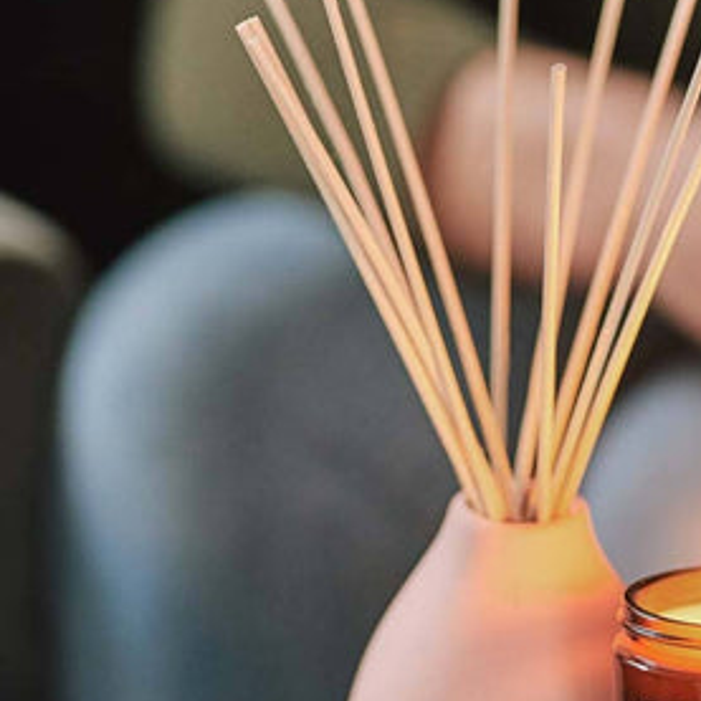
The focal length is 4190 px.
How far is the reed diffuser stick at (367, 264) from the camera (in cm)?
110.9
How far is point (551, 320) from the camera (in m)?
1.101
